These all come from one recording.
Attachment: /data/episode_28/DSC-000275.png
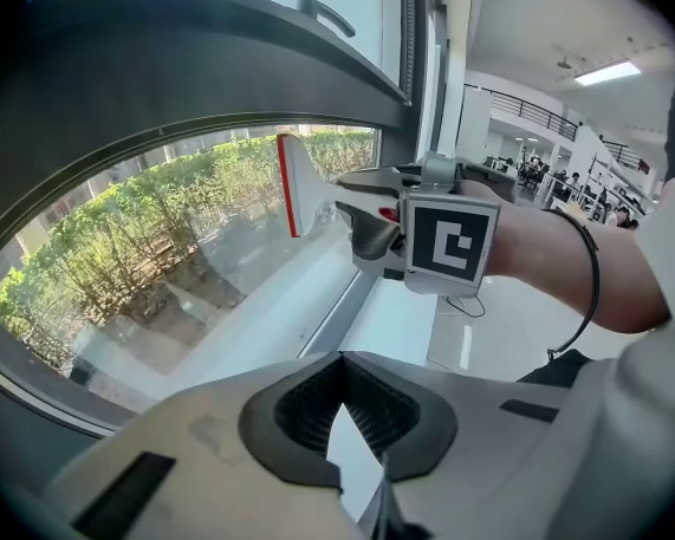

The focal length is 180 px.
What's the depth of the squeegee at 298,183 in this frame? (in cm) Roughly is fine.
23
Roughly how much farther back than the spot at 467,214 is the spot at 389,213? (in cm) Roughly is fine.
9
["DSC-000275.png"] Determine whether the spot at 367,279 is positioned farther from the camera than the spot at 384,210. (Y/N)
Y
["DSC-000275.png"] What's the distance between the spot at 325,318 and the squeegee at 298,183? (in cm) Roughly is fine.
49
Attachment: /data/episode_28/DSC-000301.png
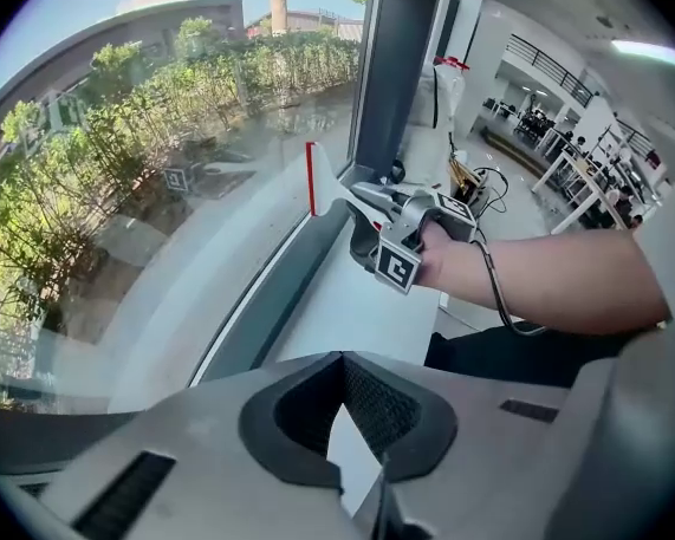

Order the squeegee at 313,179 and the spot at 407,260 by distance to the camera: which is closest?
spot at 407,260
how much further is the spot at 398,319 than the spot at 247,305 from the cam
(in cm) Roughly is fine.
6
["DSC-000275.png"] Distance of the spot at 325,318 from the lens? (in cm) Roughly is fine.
63
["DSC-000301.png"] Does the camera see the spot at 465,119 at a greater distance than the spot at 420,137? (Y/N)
Y
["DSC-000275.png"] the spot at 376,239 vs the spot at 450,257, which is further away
spot at 376,239
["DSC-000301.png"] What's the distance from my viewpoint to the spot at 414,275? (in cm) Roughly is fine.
18
